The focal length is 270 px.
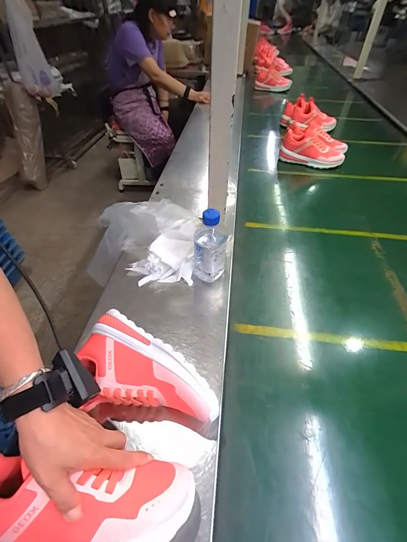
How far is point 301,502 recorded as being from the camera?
0.360 m

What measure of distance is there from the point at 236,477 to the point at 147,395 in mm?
171

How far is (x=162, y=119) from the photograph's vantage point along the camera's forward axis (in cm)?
174.8

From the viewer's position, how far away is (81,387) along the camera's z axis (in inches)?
12.69

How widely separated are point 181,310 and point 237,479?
0.927ft

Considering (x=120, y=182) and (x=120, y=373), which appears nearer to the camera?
(x=120, y=373)

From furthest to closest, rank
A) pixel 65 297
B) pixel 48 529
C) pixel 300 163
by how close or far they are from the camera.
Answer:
pixel 65 297
pixel 300 163
pixel 48 529

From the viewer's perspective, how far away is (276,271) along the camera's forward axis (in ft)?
2.141

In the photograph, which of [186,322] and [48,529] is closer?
[48,529]

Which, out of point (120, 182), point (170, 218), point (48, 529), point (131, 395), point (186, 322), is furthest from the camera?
point (120, 182)

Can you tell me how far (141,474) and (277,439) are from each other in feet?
0.691

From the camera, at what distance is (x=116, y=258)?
0.685 metres

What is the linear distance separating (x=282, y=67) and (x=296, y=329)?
83.75 inches

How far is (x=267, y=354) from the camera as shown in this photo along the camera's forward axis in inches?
19.82

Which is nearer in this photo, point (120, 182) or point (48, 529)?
point (48, 529)

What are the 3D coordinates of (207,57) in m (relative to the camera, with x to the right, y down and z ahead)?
(0.026, -1.456, 1.854)

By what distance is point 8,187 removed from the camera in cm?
204.0

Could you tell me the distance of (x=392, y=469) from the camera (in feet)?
1.245

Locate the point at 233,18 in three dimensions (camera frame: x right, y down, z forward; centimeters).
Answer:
(3.9, -32.4, 34.8)

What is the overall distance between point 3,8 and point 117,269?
6.514 ft

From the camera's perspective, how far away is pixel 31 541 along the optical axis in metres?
0.262

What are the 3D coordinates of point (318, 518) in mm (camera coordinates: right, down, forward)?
(148, 319, 350)

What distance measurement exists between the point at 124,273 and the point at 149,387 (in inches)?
12.18
